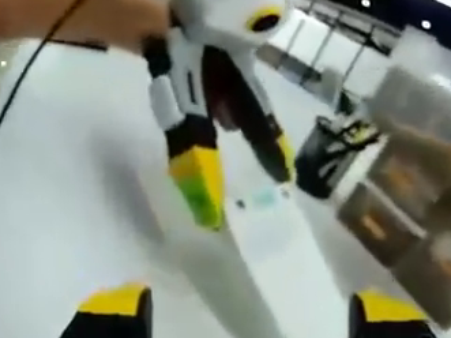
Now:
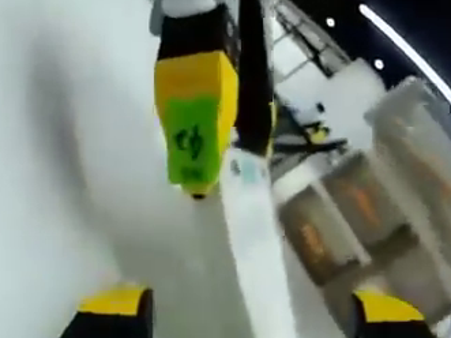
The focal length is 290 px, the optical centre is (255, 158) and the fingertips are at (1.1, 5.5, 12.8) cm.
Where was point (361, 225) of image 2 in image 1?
[410, 203]
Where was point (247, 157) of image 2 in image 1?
[266, 191]
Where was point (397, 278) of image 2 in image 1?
out of view
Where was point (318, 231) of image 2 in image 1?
[375, 217]
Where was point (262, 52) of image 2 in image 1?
[255, 104]
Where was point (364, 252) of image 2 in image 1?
[419, 228]
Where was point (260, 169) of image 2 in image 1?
[282, 192]
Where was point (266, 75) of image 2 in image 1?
[265, 121]
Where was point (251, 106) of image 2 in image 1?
[265, 145]
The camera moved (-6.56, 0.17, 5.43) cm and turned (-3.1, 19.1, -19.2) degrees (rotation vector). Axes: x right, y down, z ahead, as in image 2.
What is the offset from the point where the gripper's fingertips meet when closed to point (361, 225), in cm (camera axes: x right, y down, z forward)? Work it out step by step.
Match in image 1: (410, 203)
Lens distortion: too large to triangulate
Depth by eye ≈ 29.3 cm
Right of the camera ≈ 11.5 cm
Down from the camera ≈ 7.2 cm
From the fingertips = (right, down, depth) - fingertips = (11.5, 7.2, 29.3) - (1.1, 5.5, 12.8) = (10.4, 1.7, 16.5) cm
Between the fingers? no
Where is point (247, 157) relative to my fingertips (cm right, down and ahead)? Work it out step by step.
Match in image 1: (266, 191)
Lens distortion: small
Without the rotation = (266, 191) rotated by (3.1, -19.1, 19.2) degrees = (159, 162)
Parallax in x = 159 - 247 = -88 px
Pixels from centre = 159 - 255 = -96 px
Depth = (focal length * move right - pixels from centre * move ahead) / parallax = (290 * (-6.56) - (-96) * 5.43) / (-88) = (-1902.4 - (-521.28)) / (-88) = -1381.12 / (-88) = 15.7 cm
Right of the camera = (x - centre x) * depth / focal length = (247 - 255) * 15.7 / 290 = -0.4 cm
Down from the camera = (y - centre y) * depth / focal length = (157 - 158) * 15.7 / 290 = -0.1 cm
From the fingertips = (right, down, depth) - fingertips = (-0.4, -0.1, 15.7) - (1.1, 5.5, 12.8) = (-1.5, -5.6, 2.9) cm
Between the fingers? no
